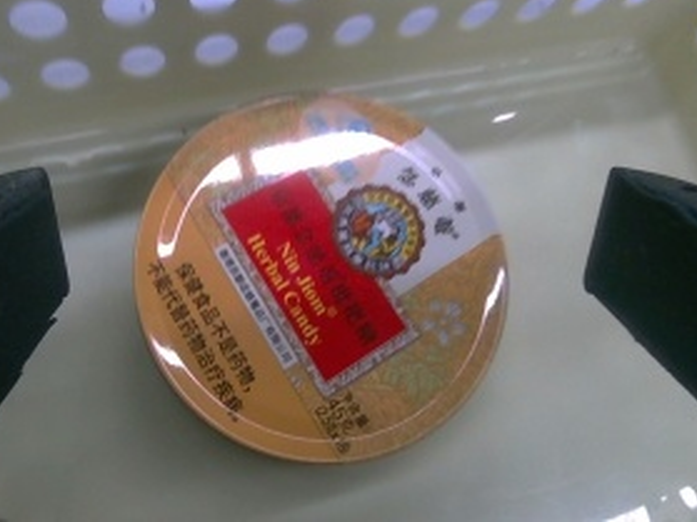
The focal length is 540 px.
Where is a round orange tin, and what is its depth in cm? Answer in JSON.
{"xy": [321, 265], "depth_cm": 9.8}
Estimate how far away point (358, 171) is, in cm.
10.4
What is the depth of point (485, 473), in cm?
11.5
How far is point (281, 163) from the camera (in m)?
0.10
